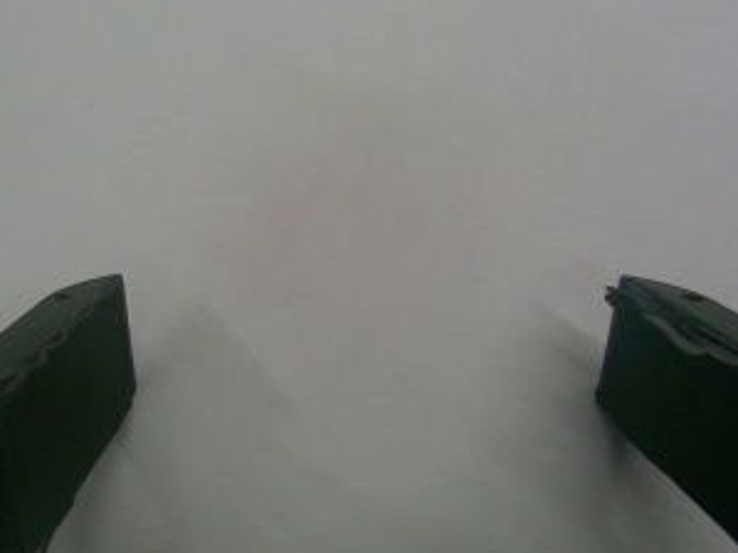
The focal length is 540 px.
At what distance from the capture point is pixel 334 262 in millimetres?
110

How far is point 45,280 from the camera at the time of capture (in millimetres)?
102

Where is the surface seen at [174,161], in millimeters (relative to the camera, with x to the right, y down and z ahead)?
(-44, -26, 118)

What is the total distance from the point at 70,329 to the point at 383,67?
103 millimetres

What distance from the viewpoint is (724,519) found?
0.072 m

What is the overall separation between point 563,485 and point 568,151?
0.244 ft

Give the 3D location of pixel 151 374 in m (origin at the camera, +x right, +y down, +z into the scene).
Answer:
(-0.040, 0.018, 0.096)

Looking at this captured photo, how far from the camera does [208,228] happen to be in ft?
0.363

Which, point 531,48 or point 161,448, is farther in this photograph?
point 531,48

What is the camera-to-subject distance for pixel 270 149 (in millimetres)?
122

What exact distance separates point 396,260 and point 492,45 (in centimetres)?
7.2

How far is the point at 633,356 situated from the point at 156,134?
106 millimetres

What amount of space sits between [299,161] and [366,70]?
34 mm

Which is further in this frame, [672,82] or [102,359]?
[672,82]

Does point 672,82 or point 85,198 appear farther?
point 672,82

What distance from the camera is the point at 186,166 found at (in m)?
0.117

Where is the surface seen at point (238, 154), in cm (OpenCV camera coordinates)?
(-3.0, -2.8, 12.0)

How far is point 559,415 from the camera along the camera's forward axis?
0.101 meters

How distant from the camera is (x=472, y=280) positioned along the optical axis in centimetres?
11.1

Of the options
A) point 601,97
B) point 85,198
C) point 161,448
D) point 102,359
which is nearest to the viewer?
point 102,359

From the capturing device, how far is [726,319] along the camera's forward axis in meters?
0.077

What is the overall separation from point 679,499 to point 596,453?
0.048ft

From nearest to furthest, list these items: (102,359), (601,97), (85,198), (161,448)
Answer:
1. (102,359)
2. (161,448)
3. (85,198)
4. (601,97)
